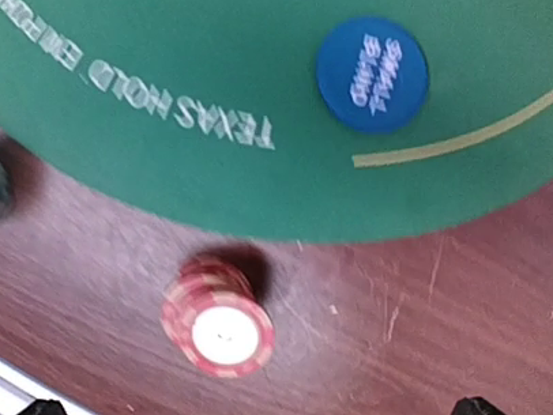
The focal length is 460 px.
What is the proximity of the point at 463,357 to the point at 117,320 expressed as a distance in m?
0.180

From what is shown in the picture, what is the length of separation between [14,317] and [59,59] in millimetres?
136

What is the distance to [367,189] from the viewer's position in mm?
202

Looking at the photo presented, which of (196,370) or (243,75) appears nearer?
(243,75)

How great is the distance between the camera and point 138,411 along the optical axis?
227 mm

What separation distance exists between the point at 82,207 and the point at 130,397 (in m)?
0.106

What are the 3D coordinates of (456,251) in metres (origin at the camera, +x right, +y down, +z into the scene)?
(0.088, 0.021, 0.213)

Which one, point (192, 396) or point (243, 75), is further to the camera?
point (192, 396)

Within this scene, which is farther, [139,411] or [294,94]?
[139,411]

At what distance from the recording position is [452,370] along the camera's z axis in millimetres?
227

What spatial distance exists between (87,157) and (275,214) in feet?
0.290

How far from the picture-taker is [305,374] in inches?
8.82

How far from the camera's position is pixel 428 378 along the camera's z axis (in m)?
0.228

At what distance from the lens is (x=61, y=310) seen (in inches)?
8.40

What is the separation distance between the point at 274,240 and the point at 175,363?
8.3 centimetres

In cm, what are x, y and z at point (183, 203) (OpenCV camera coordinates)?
(-4.1, -0.2, 20.1)

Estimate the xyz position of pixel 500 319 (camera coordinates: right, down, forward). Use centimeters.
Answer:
(11.9, 6.0, 22.2)

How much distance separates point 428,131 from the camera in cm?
19.8

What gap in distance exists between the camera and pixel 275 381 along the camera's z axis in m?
0.224

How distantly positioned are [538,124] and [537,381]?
15.0cm

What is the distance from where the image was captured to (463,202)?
0.673ft
